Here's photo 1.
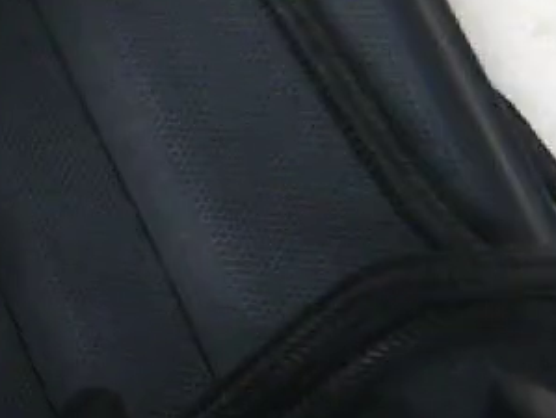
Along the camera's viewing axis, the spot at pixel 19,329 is 19.9 cm out.
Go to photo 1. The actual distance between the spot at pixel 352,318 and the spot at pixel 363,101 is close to 4.2 cm.
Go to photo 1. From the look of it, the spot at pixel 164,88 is 19.1 cm from the camera.
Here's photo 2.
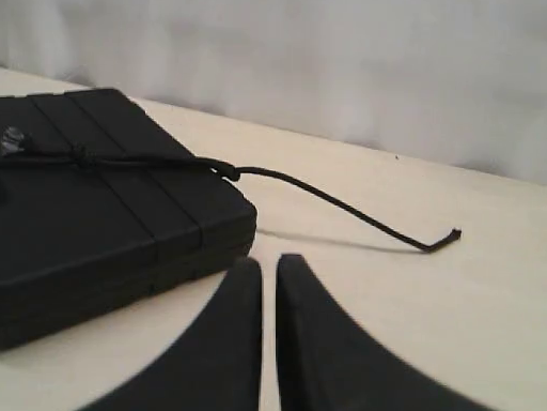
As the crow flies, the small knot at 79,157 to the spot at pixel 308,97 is 37.0 cm.
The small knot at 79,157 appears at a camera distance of 41.8 cm.
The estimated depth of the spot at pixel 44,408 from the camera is 30.9 cm.
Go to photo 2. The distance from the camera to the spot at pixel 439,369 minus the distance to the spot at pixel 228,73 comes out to -30.0 cm.
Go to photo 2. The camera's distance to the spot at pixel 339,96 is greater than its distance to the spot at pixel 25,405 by 39.5 cm.
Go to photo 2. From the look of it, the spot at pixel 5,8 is 69.0 cm from the camera.
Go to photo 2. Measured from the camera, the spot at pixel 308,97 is 70.8 cm away.
